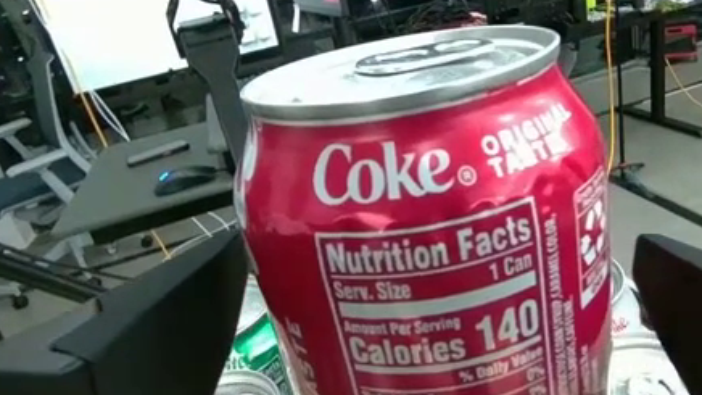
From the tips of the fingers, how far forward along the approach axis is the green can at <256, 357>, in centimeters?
8.0 centimeters
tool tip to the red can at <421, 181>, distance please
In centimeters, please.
4.8 centimeters
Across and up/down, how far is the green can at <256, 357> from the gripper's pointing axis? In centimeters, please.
7.3 centimeters left, then 9.8 centimeters down
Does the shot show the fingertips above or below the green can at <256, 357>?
above
